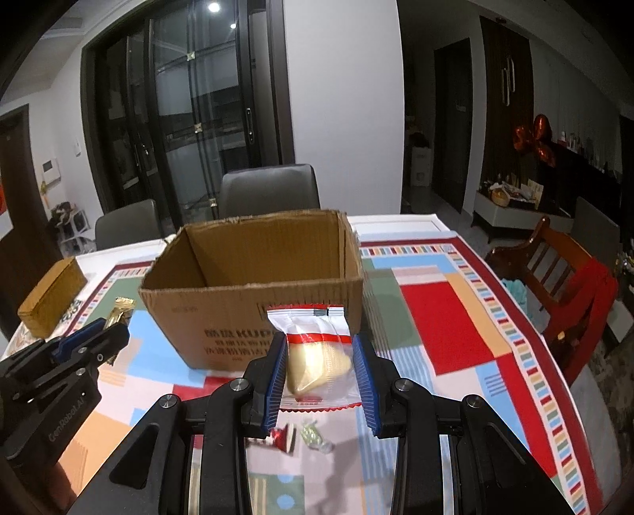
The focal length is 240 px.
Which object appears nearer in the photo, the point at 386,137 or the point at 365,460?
the point at 365,460

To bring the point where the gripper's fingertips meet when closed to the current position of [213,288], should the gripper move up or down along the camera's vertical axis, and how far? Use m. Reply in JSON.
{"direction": "up", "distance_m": 0.022}

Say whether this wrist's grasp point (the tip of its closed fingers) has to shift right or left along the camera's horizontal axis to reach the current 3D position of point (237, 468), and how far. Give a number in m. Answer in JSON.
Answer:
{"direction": "left", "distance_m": 0.021}

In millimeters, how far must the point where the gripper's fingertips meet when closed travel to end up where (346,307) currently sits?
90

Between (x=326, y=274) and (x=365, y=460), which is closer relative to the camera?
(x=365, y=460)

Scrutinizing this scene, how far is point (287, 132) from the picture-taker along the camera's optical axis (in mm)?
1113

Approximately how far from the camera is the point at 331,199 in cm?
133.8

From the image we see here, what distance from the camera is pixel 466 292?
0.38m

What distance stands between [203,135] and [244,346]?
1441mm

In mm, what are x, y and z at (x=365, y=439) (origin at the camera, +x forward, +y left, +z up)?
(214, -48, -178)

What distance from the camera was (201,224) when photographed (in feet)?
1.03

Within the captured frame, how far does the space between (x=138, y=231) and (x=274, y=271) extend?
70.4 centimetres

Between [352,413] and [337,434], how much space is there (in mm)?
31

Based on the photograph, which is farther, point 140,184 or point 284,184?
point 140,184

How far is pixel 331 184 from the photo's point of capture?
1.29 metres

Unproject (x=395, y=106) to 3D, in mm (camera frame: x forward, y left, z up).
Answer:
(1014, -389, 862)

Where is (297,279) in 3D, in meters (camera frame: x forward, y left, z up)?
(0.376, 0.036, -0.010)

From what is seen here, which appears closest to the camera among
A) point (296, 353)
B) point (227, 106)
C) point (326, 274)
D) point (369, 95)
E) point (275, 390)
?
point (275, 390)

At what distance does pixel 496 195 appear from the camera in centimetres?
164.5

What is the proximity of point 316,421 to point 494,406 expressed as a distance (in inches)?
8.72

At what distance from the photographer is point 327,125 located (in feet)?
3.58

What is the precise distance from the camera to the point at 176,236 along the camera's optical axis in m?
0.29

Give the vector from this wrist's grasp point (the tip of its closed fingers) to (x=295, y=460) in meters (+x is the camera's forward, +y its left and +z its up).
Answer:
(0.069, 0.027, -0.158)

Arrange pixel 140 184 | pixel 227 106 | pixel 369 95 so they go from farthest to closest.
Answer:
pixel 140 184 > pixel 227 106 > pixel 369 95

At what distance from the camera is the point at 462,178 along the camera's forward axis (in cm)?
229.1

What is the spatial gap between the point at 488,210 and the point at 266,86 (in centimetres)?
203.3

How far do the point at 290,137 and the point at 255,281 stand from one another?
3.422 feet
